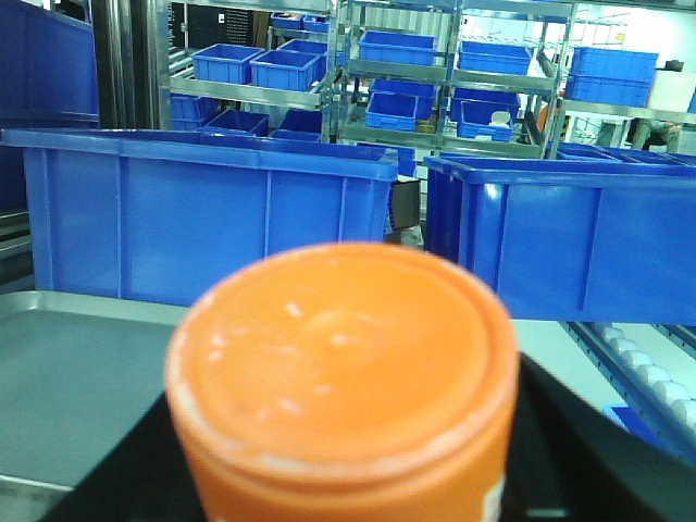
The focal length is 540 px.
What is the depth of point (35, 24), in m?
0.831
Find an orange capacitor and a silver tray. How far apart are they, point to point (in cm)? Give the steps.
Orange capacitor: pixel (343, 370), depth ≈ 7.4 cm
Silver tray: pixel (77, 360), depth ≈ 42.2 cm
Gap in the image plane ≈ 22.2 cm
Depth gap = 42.2 - 7.4 = 34.8 cm
Distance = √(gap in the image plane² + depth gap²) = √(22.2² + 34.8²) = 41.3 cm
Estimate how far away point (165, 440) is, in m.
0.085
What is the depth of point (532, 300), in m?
0.641
